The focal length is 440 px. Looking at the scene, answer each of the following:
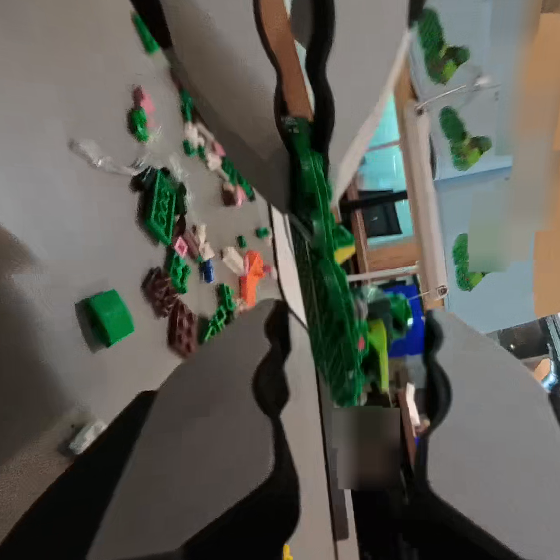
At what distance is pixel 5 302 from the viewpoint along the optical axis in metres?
0.128

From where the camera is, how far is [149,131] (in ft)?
0.760

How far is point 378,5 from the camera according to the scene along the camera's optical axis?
12.0 cm

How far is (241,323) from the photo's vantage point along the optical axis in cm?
11.6

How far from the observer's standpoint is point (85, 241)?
165 millimetres

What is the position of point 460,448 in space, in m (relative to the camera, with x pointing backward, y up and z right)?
(-0.070, -0.030, 0.032)

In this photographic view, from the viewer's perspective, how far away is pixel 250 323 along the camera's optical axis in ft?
0.378

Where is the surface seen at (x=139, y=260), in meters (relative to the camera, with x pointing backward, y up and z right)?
(-0.197, 0.005, -0.055)

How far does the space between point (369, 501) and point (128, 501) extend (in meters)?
1.952

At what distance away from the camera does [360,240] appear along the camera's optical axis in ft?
6.777

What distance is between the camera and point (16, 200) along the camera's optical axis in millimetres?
142

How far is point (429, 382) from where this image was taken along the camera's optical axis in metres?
0.092

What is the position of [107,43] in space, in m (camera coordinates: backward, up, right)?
(-0.219, 0.097, -0.069)
